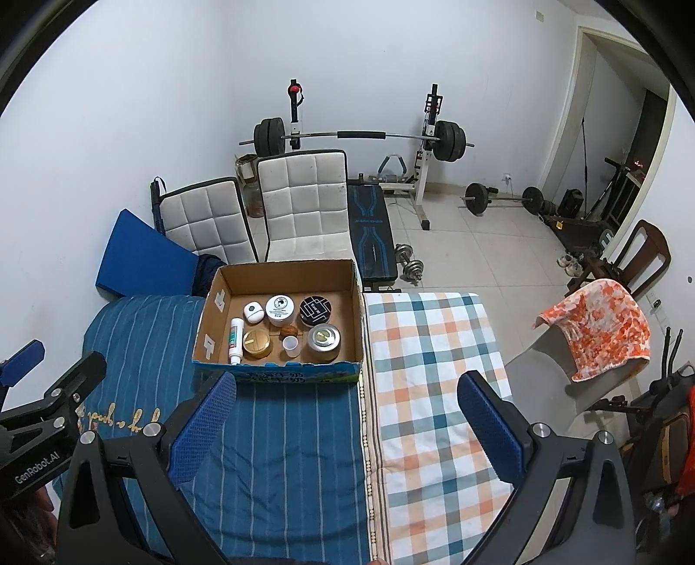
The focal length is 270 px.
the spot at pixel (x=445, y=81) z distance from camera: 1.47 metres.
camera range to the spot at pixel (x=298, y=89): 1.38 metres.
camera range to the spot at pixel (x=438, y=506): 0.38 metres.
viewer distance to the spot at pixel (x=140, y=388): 0.49 metres.
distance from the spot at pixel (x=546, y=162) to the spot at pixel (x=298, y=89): 2.50 metres.
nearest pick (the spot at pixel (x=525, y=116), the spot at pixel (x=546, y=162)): The spot at pixel (x=525, y=116).
